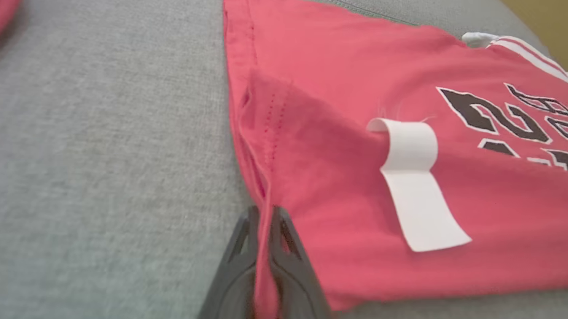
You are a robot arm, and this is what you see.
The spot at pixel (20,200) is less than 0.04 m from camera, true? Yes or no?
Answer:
No.
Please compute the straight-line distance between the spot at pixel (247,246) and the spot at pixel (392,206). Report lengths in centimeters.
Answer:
6.7 cm.
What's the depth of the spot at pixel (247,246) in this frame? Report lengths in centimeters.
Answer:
8.4 cm.
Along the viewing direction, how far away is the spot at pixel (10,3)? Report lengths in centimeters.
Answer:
13.1 cm.
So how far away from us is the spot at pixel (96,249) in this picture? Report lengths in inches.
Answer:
3.4 in.
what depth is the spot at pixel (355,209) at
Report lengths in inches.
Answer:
4.7 in.
